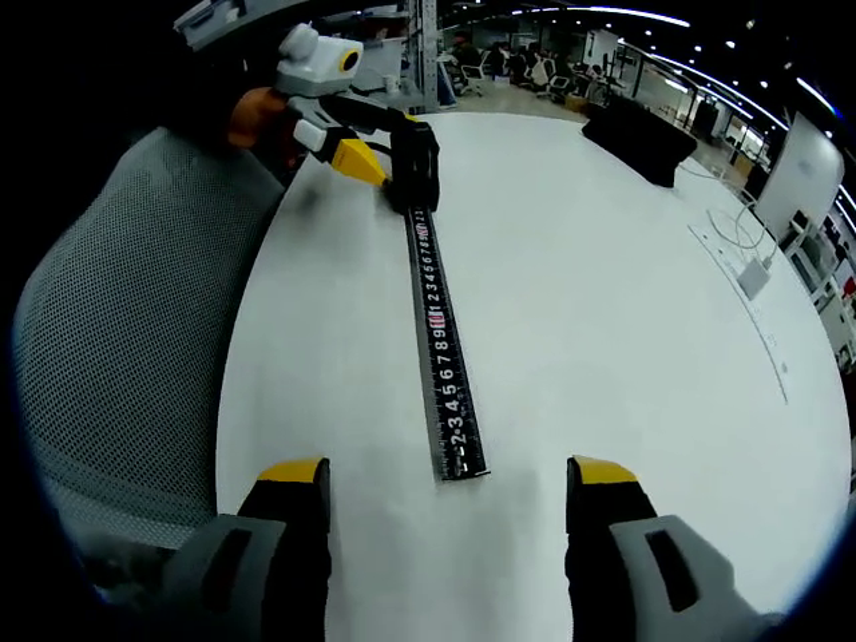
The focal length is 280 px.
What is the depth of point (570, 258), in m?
0.234
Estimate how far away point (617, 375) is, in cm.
17.2
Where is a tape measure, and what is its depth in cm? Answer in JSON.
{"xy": [450, 411], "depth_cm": 15.3}
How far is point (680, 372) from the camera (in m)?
0.169
